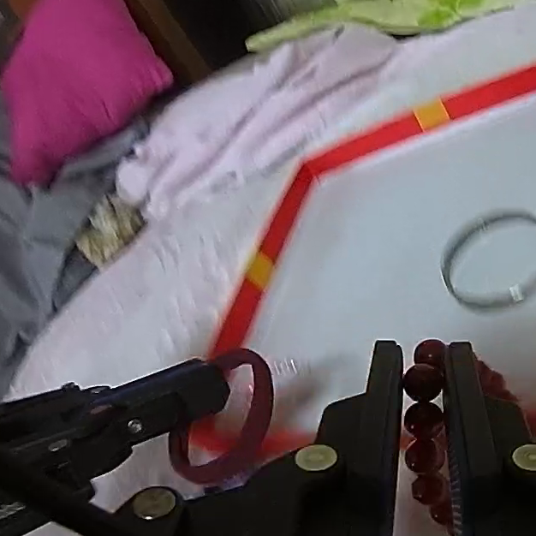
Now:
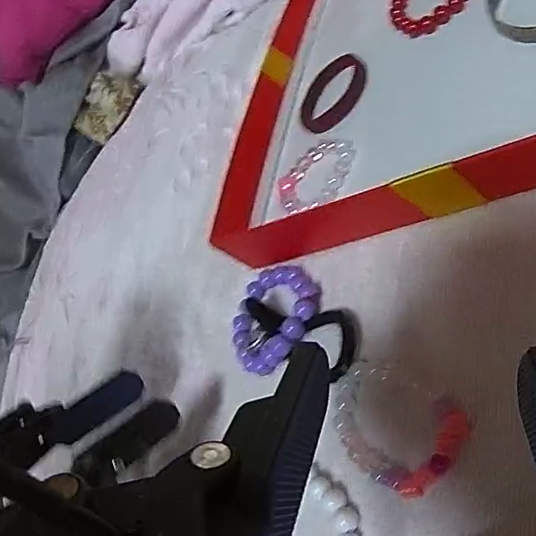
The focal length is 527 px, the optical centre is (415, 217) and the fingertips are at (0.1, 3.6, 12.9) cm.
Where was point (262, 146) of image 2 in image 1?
[237, 342]
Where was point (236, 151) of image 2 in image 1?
[218, 335]
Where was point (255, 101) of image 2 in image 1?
[240, 290]
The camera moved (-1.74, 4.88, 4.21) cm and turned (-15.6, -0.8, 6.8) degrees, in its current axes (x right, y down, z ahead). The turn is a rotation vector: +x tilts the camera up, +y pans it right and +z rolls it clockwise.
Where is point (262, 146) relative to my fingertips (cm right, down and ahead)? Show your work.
Same point in image 1: (237, 342)
Lens distortion: too large to triangulate
Depth ≈ 30.0 cm
Right of the camera ≈ -9.1 cm
Down from the camera ≈ -4.2 cm
Offset = (right, down, depth) − fingertips = (-9.1, -4.2, 30.0) − (0.1, 3.6, 12.9) = (-9.2, -7.8, 17.1) cm
Between the fingers? no
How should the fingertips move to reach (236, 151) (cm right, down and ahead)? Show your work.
Same point in image 1: (218, 335)
Lens distortion: too large to triangulate
Depth ≈ 28.4 cm
Right of the camera ≈ -10.1 cm
Down from the camera ≈ -3.8 cm
Offset = (right, down, depth) − fingertips = (-10.1, -3.8, 28.4) − (0.1, 3.6, 12.9) = (-10.2, -7.4, 15.5) cm
Between the fingers? no
